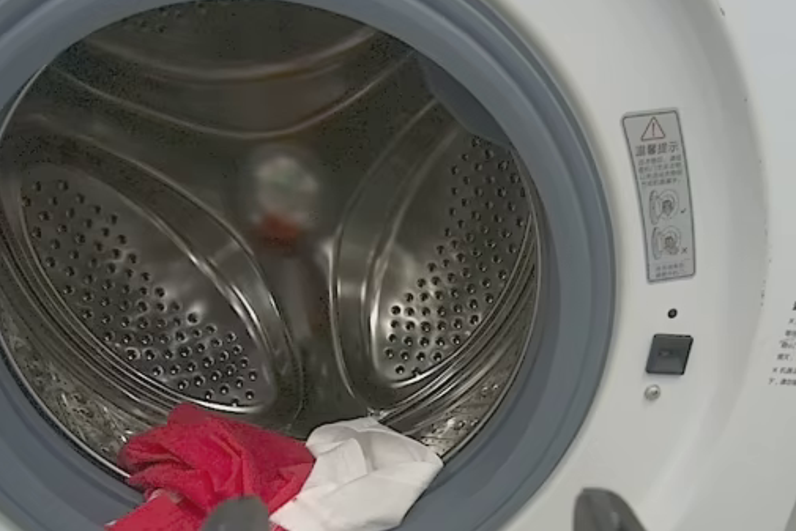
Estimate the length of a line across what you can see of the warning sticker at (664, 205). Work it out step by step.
Physical size ≈ 7.8 cm
Opposite edges: (650, 112), (676, 277)
Size in the image = sqrt((676 - 650)^2 + (277 - 112)^2) = 167 px
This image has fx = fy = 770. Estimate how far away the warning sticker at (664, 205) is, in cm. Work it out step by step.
Distance from the camera = focal length * physical size / size in the image = 770 * 7.8 / 167 = 36.0 cm
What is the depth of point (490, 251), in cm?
68.9
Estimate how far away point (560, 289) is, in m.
0.36
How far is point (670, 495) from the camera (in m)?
0.42
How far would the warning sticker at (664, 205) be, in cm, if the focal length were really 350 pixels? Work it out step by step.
Distance from the camera = focal length * physical size / size in the image = 350 * 7.8 / 167 = 16.3 cm
